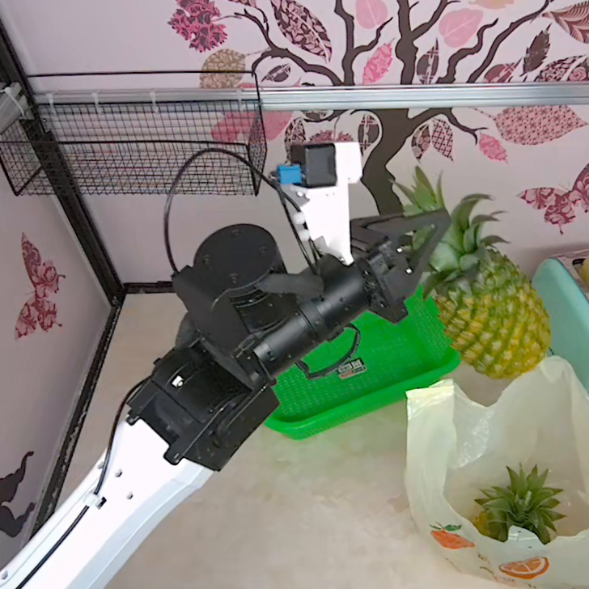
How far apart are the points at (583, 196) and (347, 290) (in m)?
0.824
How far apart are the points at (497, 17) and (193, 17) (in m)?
0.450
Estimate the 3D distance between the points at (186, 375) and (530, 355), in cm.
32.1
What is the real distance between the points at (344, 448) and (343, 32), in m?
0.661
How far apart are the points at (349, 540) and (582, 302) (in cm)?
52.9
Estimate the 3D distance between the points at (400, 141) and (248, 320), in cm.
73.5
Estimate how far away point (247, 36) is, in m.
0.886
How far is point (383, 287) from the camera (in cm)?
44.7
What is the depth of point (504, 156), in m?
1.060
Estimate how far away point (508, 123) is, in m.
1.008
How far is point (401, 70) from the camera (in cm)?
93.6
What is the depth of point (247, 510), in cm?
93.9
